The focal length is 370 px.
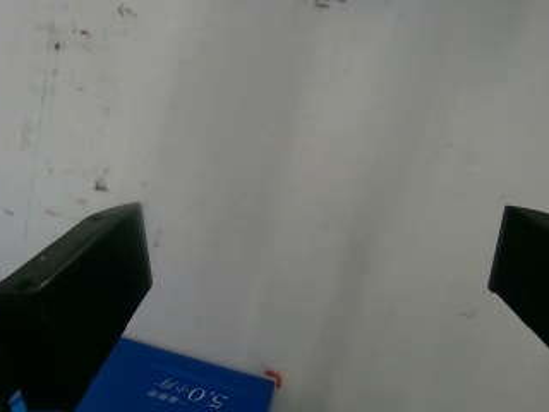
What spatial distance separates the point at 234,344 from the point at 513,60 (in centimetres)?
19.1

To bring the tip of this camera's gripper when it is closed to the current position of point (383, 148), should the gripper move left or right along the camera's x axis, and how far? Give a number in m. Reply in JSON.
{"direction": "right", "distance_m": 0.040}

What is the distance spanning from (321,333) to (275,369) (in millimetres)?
32

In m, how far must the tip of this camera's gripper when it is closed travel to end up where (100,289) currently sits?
0.061

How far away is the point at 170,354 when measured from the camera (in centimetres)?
19.8

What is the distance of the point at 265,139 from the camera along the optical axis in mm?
183

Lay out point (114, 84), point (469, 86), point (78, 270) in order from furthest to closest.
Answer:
point (114, 84)
point (469, 86)
point (78, 270)

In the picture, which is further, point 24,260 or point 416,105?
point 24,260

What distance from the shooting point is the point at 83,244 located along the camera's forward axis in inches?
2.92

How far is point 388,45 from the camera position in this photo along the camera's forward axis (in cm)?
17.1

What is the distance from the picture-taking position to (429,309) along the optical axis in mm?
180

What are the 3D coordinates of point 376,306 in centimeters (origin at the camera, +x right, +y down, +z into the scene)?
(5.1, 5.0, 18.3)

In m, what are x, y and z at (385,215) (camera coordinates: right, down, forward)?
(0.053, 0.005, 0.179)

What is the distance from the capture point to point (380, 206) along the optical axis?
0.586 ft

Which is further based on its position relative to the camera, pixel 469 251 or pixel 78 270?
pixel 469 251

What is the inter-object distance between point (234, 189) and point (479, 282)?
127mm

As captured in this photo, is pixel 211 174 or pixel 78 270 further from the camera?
pixel 211 174

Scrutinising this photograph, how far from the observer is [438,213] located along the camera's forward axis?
17.5 centimetres

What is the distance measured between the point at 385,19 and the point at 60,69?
166mm

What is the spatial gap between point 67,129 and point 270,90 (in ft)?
0.361

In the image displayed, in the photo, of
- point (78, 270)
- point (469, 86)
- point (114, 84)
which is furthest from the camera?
point (114, 84)

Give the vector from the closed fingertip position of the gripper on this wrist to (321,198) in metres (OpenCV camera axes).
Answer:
(0.011, -0.011, 0.069)

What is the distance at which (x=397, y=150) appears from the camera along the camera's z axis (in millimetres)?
175

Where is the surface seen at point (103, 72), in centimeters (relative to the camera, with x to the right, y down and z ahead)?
(-8.8, -6.9, 19.3)

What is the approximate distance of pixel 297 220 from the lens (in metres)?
0.185

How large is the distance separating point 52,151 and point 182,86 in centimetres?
8.1

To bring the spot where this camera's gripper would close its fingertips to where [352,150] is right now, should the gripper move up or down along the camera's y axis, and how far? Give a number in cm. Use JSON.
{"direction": "up", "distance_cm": 3.4}
